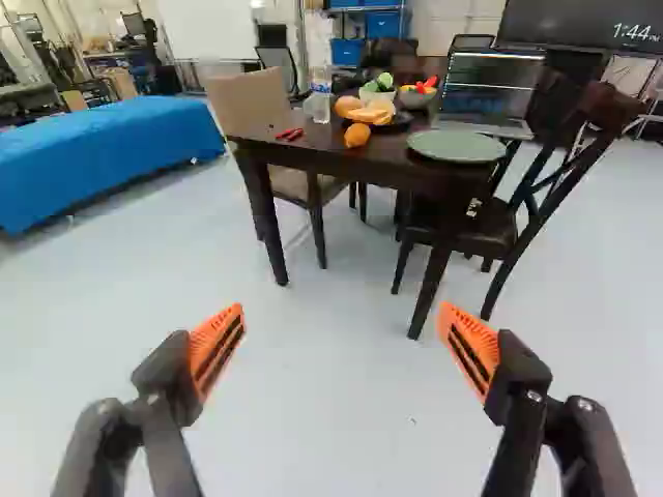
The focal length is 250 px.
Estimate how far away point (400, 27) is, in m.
2.92
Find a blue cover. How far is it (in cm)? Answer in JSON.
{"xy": [103, 155], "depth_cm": 166.1}
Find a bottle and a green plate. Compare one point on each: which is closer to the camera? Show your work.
Bottle: at (321, 96), depth ~ 82.1 cm
Green plate: at (456, 145), depth ~ 66.6 cm
Comparison: 66.6 < 82.1
Closer: green plate
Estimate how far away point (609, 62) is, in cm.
242.6
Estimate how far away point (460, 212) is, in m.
0.61
